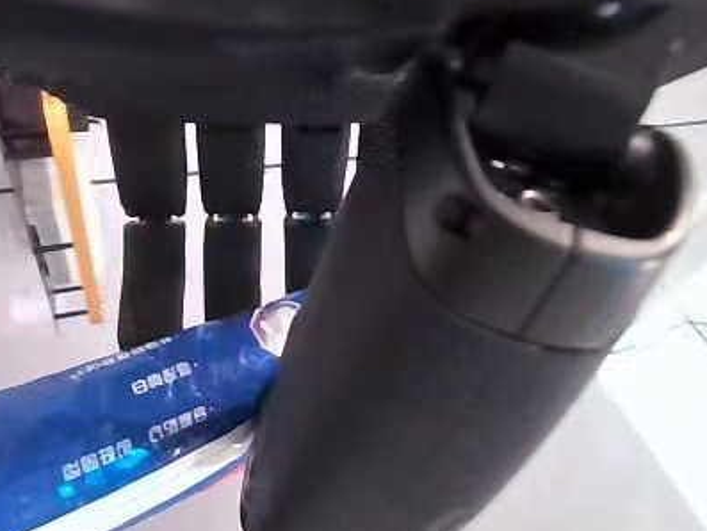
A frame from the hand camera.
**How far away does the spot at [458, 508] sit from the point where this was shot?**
~7.3 cm.

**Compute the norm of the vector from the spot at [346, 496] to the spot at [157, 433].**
~3.0 cm.

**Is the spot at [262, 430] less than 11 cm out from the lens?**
Yes.

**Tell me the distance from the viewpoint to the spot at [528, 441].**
~6.7 cm.

